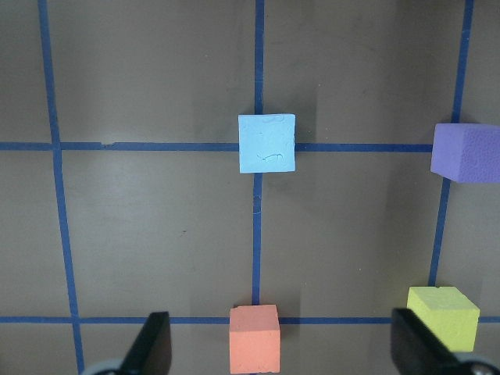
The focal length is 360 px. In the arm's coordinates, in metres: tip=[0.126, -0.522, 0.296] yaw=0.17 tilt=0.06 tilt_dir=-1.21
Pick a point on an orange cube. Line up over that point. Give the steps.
Orange cube: pixel (254, 326)
Where the gripper would land: (258, 192)
Gap right in the picture: about -0.010 m
Gap up in the picture: about -0.159 m
Picture right, in the arm's axes = (cos(yaw), sin(yaw)) = (cos(0.17), sin(0.17)) = (0.986, 0.169)
Picture up, in the arm's axes = (-sin(yaw), cos(yaw)) = (-0.169, 0.986)
Move = gap right * picture right + gap up * picture up = -0.010 * (0.986, 0.169) + (-0.159) * (-0.169, 0.986) = (0.017, -0.158) m
New position = tip + move = (0.126, -0.522) + (0.017, -0.158) = (0.143, -0.680) m
Distance to move = sqrt(0.017^2 + (-0.158)^2) = 0.159 m
Lined up already (within 0.02 m)? 0.159 >= 0.02, so no
